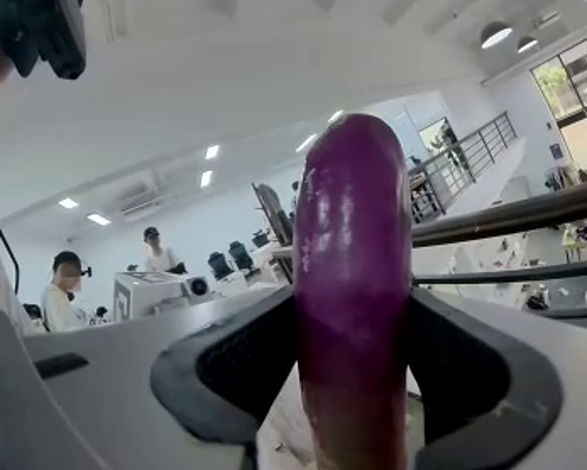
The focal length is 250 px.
Give me the depth of the spot at pixel (486, 251). I need it in mm. Reply in plain English.
The spot at pixel (486, 251) sits 3055 millimetres from the camera.
Measure the spot at pixel (398, 303) to the eggplant at pixel (356, 300), straight line. I need it in mm. Reply in plain English. It may not be in the frame, in which case answer "null".
The spot at pixel (398, 303) and the eggplant at pixel (356, 300) are 16 millimetres apart.
